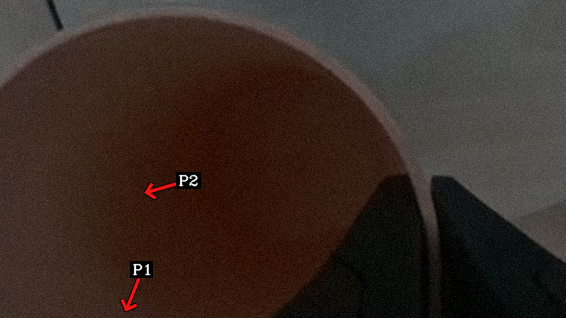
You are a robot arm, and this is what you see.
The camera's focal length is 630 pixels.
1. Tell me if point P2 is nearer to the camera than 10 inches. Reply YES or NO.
YES.
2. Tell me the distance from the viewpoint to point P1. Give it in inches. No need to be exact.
About 5 inches.
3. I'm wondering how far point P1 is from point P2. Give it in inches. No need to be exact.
About 1 inch.
